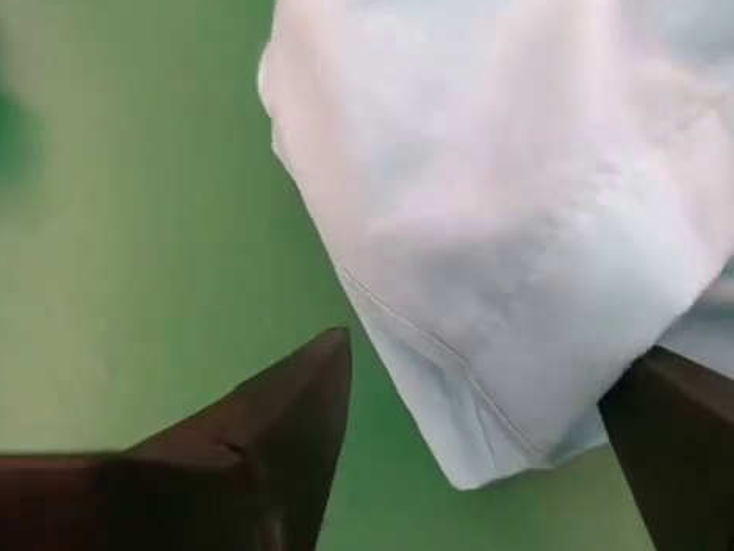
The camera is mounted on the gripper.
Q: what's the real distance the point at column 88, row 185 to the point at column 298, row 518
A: 185 millimetres.
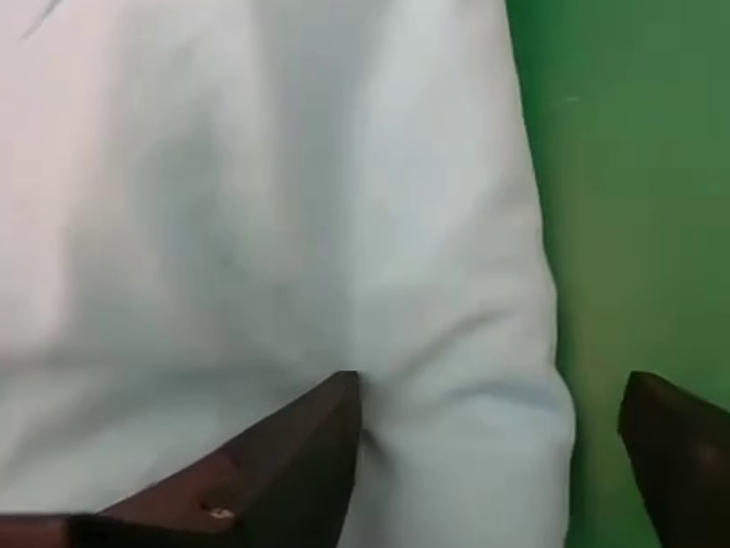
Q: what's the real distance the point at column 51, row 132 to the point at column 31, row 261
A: 30 millimetres.
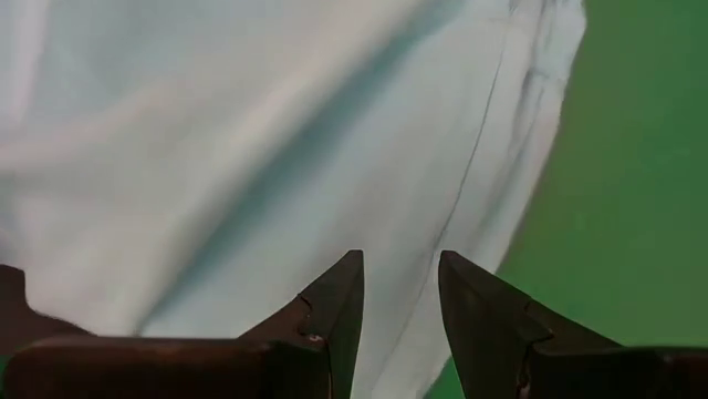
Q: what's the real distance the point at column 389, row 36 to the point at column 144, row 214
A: 126 millimetres.
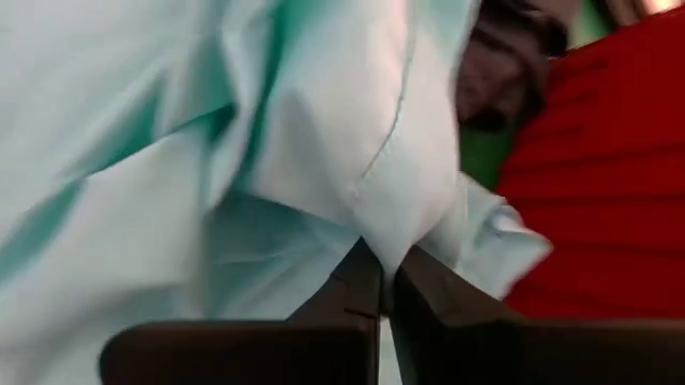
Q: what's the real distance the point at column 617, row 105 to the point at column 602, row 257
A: 116 millimetres.
